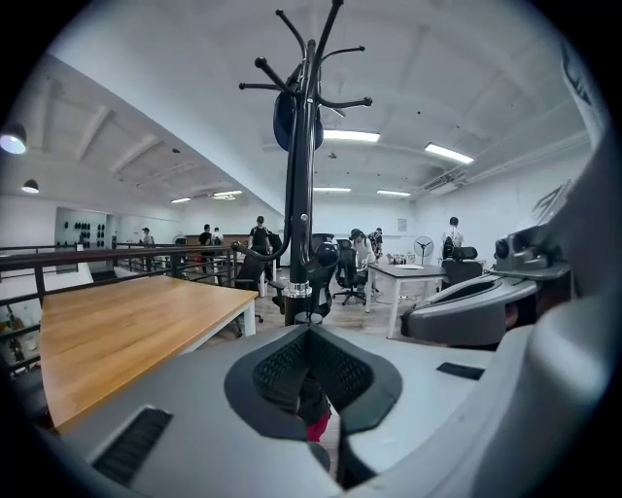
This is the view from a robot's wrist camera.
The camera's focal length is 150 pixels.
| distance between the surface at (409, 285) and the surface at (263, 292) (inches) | 141.4 |
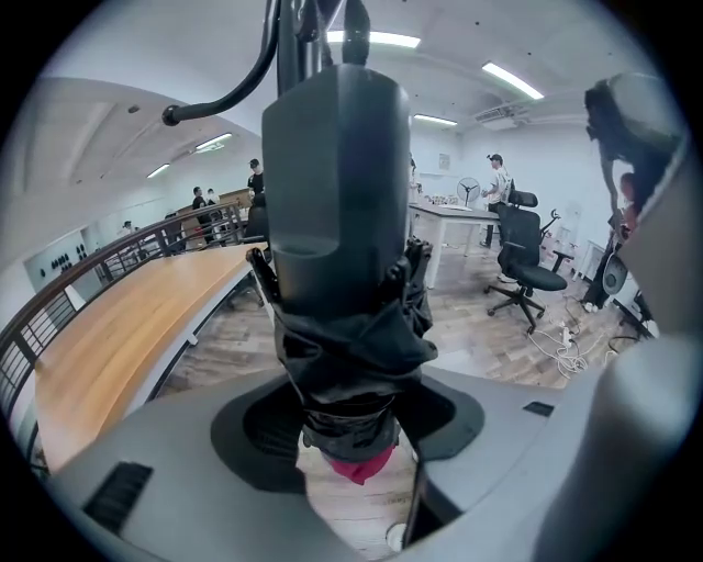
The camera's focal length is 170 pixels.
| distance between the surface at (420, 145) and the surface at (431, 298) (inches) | 190.2 |
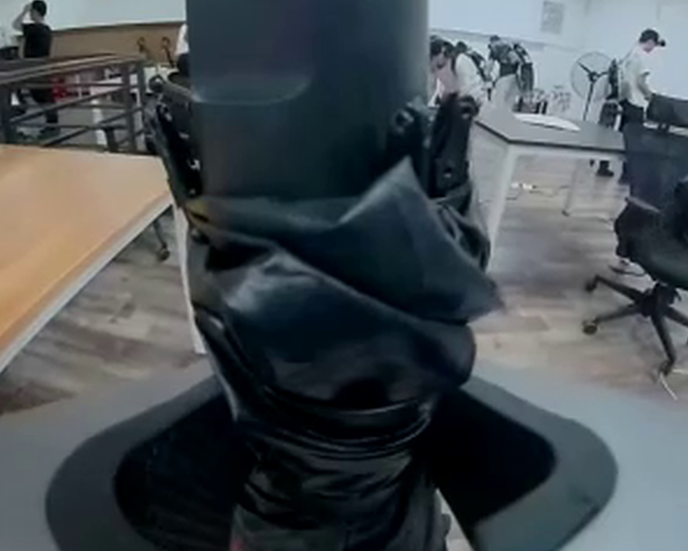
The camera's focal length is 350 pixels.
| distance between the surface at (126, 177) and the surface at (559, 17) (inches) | 243.6 |
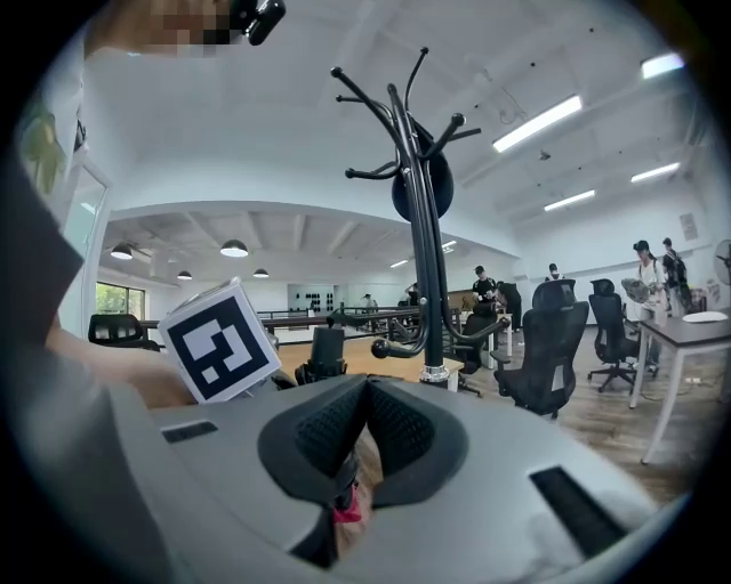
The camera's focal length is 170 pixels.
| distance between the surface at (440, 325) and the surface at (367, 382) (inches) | 8.4 |
